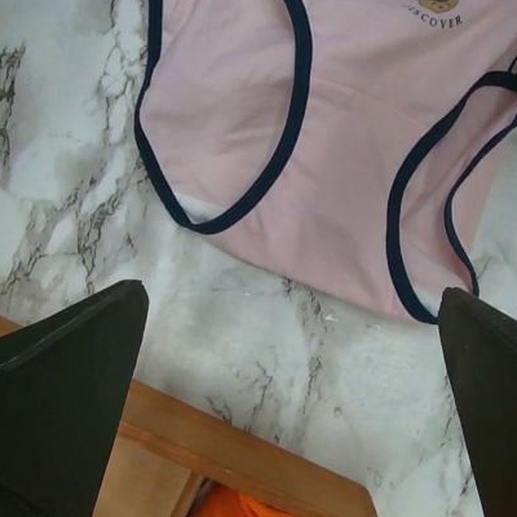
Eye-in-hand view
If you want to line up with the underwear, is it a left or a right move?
Right.

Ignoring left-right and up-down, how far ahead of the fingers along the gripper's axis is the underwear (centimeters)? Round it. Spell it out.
Fifteen centimetres.

